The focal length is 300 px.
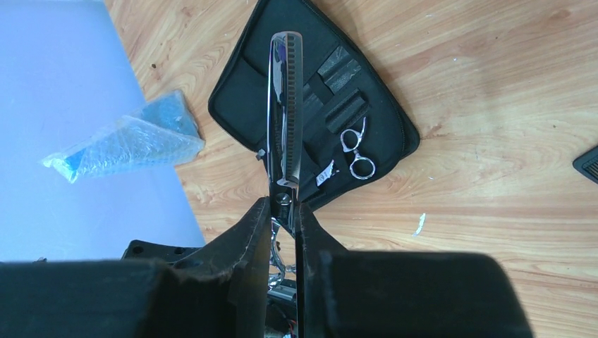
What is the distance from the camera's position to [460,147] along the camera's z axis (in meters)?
0.26

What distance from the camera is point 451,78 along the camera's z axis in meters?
0.24

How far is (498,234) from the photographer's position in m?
0.26

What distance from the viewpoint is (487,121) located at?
0.23m

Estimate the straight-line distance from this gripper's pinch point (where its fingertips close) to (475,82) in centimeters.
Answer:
18.6

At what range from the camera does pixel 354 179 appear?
1.085 feet

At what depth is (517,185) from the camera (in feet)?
0.77

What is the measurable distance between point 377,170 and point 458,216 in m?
0.09

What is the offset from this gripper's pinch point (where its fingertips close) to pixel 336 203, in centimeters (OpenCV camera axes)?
(5.7, 2.8, 23.1)

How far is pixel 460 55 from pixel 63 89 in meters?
0.75

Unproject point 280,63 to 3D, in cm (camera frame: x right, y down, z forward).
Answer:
(-0.6, -4.2, 12.2)

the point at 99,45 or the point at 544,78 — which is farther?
the point at 99,45

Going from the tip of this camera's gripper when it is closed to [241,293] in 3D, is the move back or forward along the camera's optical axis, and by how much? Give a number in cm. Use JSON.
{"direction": "back", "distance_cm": 8.0}

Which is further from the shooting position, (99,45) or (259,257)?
(99,45)

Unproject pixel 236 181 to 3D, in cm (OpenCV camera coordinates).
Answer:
(-10.3, 2.4, 52.8)

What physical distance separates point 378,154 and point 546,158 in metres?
0.13

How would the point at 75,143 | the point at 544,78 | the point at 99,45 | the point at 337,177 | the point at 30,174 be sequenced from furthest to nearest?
the point at 99,45 → the point at 75,143 → the point at 30,174 → the point at 337,177 → the point at 544,78

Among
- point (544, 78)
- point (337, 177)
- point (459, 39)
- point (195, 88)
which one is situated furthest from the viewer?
point (195, 88)

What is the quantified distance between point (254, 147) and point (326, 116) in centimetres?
14.3

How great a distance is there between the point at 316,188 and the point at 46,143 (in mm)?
589

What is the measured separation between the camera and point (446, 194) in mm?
279

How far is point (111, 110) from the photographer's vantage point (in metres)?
0.69

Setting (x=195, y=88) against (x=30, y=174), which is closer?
(x=195, y=88)

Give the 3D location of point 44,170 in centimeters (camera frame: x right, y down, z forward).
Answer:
(-50.9, 0.6, 60.6)

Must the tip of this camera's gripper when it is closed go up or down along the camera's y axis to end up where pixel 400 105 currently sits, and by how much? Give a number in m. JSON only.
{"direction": "up", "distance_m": 0.074}

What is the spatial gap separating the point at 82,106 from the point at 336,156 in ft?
2.03

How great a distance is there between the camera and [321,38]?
0.29 m
